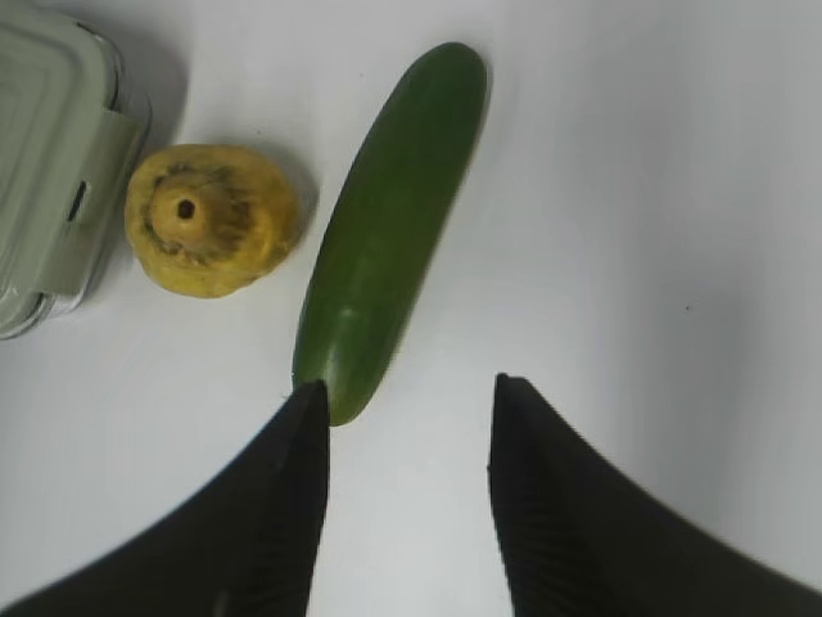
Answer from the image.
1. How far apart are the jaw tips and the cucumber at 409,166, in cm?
16.7
